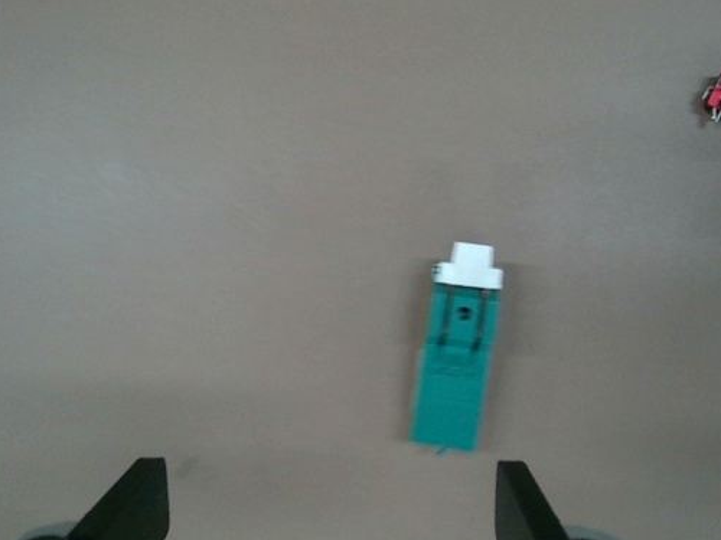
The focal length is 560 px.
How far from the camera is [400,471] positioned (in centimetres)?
38.9

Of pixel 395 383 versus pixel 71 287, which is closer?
pixel 395 383

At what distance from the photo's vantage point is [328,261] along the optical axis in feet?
1.317

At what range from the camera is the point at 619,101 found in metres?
0.388

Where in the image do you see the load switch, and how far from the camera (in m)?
[459,363], 0.357 m

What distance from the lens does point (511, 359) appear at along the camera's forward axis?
386mm

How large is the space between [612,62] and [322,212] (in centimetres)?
22.9

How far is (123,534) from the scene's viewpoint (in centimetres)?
12.4

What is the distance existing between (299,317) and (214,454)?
11.7cm

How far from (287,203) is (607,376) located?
25.5 cm

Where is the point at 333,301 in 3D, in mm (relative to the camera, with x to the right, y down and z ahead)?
(-19, 23, 400)

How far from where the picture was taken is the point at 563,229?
0.387 m

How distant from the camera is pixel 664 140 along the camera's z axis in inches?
15.10

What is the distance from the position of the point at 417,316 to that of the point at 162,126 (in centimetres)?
23.5

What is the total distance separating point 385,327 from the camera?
0.395m

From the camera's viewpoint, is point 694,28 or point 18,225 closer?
point 694,28

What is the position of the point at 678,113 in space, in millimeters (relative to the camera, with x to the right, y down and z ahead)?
(220, -109, 383)
